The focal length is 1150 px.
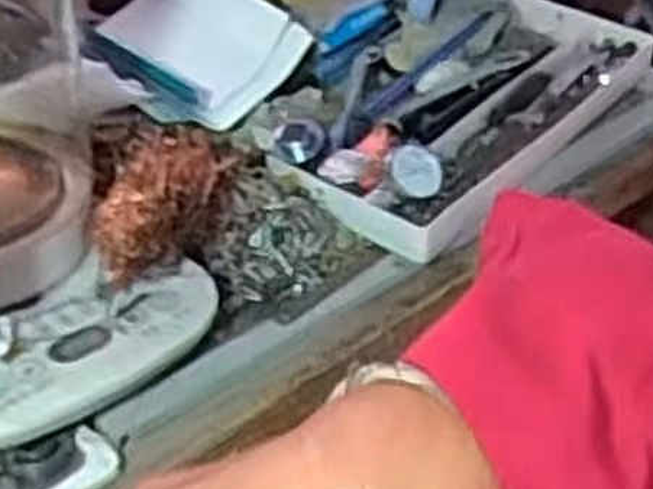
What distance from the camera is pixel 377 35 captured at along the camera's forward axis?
75.7 cm

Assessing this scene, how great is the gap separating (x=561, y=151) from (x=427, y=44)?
12.6 cm

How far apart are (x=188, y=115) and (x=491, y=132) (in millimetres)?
189

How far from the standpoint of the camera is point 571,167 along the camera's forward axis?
715mm

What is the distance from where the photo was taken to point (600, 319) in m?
0.35

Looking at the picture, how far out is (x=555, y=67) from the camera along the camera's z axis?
76.9 cm

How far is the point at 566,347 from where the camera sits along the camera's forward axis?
0.34m

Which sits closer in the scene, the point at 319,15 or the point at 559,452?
the point at 559,452

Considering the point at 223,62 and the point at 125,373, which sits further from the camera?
the point at 223,62

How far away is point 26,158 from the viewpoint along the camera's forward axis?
2.069ft

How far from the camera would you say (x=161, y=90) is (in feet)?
2.20

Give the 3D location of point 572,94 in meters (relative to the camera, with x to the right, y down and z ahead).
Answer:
(0.162, -0.099, 0.758)

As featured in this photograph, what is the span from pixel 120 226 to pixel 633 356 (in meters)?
0.31

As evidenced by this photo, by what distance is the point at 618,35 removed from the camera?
2.576ft

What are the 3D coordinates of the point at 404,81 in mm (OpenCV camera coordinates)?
(51, -107, 753)

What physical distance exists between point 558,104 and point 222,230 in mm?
242

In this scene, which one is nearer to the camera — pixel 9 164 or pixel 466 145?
pixel 9 164

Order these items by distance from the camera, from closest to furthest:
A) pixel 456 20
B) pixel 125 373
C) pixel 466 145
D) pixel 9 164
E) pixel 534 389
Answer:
pixel 534 389, pixel 125 373, pixel 9 164, pixel 466 145, pixel 456 20

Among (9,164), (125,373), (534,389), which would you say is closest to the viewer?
(534,389)

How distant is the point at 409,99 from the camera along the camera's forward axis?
73.7 centimetres

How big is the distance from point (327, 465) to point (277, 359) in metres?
0.28

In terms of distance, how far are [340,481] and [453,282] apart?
34.1cm

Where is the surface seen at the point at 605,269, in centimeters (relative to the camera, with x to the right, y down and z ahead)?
(8.8, 0.8, 36.8)
